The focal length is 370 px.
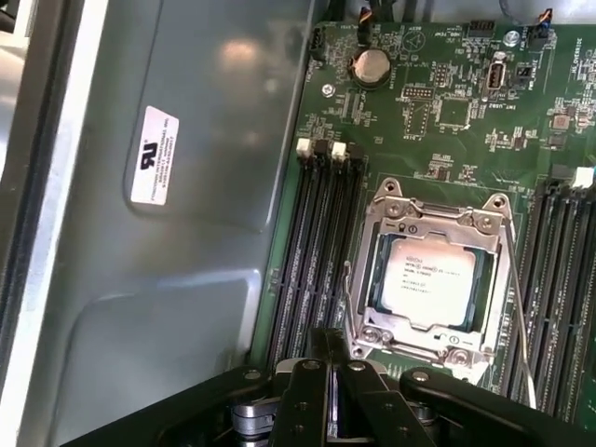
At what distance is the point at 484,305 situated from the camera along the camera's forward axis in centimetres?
18.4

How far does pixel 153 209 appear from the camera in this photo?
4.80 inches

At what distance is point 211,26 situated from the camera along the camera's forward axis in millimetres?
133

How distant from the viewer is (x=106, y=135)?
0.10 meters

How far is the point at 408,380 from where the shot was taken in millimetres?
107

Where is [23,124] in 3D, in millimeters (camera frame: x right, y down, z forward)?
(-60, -23, 80)

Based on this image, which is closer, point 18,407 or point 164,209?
point 18,407

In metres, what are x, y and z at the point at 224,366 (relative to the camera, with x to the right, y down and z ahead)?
(-0.041, 0.078, 0.205)

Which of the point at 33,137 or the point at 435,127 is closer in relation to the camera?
the point at 33,137

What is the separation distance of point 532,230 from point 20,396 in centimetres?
20.7

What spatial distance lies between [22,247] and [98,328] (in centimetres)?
4.2

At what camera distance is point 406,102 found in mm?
205

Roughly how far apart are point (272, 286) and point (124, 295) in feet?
0.36

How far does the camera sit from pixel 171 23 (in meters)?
0.11

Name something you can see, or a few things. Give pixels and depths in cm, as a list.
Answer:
- cpu [429, 282]: 18.8 cm
- motherboard [446, 103]: 19.9 cm

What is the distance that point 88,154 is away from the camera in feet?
0.31

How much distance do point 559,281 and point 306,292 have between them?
0.13 meters

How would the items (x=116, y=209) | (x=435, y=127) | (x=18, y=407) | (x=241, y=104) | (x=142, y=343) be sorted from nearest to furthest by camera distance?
(x=18, y=407)
(x=116, y=209)
(x=142, y=343)
(x=241, y=104)
(x=435, y=127)
